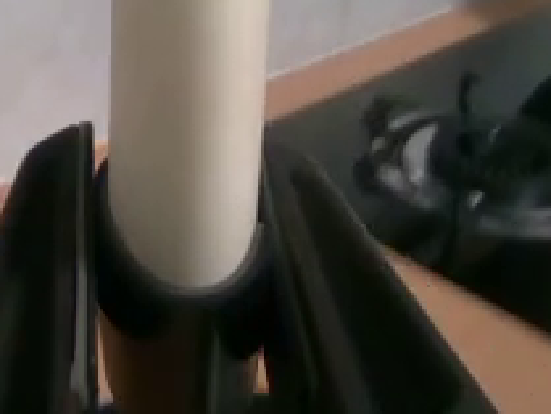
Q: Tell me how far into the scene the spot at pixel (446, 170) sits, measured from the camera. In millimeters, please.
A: 660 mm
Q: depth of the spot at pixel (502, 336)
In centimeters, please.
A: 52.9 cm
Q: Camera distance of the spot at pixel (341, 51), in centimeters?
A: 87.3 cm
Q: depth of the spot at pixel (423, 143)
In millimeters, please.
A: 690 mm
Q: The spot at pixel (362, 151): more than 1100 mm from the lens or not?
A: No
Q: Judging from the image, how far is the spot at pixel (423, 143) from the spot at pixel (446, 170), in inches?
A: 1.5 in
